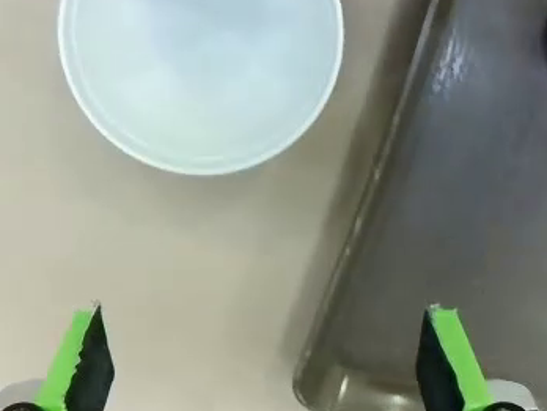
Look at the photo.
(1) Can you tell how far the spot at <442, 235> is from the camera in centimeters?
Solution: 29.7 centimeters
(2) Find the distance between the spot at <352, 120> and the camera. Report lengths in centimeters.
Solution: 27.6 centimeters
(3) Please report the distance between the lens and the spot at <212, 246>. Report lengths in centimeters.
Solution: 30.3 centimeters
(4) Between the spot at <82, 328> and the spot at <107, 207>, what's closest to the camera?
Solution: the spot at <82, 328>
